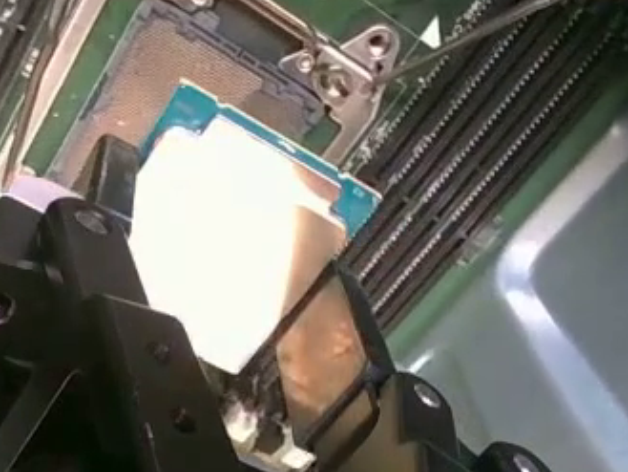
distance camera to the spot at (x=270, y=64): 185 mm
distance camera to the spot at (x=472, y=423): 194 mm
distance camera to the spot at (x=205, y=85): 185 mm
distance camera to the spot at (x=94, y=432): 79 mm
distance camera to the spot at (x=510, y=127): 200 mm
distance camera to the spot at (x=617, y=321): 177 mm
